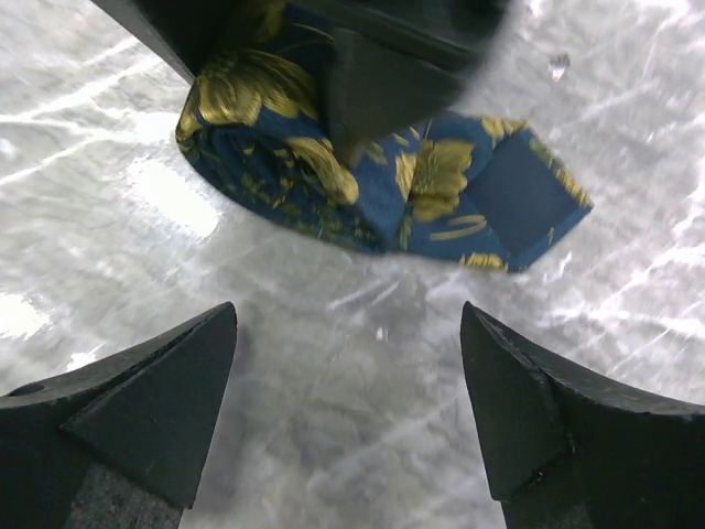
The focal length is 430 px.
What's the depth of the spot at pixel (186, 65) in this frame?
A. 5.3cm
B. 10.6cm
B
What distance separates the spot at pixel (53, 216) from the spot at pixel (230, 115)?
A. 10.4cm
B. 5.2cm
A
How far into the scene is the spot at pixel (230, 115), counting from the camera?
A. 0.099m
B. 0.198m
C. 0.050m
A
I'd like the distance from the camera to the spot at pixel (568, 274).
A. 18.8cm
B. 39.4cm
A
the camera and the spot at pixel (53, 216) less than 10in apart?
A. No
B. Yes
B
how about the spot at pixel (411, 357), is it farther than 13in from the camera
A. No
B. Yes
A
